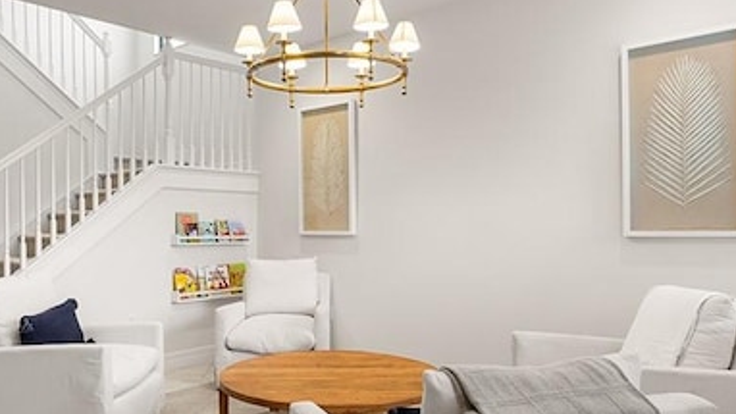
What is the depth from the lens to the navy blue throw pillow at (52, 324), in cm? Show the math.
Edge pixels: (18, 331), (83, 332)
True size across the view ≈ 34.8 cm
Size in pixels = √((83 - 18)² + (332 - 331)²) = 65 px
Focal length ≈ 660 px
Distance from the camera = focal length · true size / size in pixels = 660 · 34.8 / 65 = 353.4 cm
